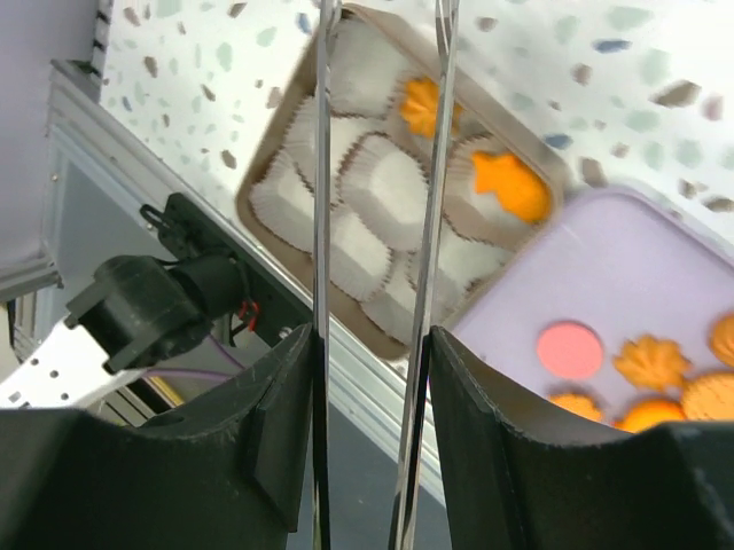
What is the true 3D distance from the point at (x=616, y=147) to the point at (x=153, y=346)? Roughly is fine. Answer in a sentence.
The distance is about 14 inches.
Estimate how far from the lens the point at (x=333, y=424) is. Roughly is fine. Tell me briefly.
19 inches from the camera.
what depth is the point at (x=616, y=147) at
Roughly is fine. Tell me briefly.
About 11 inches from the camera.
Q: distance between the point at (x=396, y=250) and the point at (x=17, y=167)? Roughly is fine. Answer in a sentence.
It's about 19 inches.
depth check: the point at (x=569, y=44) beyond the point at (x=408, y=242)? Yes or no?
no
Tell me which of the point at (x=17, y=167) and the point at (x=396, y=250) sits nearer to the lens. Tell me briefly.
Closer: the point at (x=396, y=250)
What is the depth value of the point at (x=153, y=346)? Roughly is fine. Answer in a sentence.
It's roughly 13 inches from the lens.
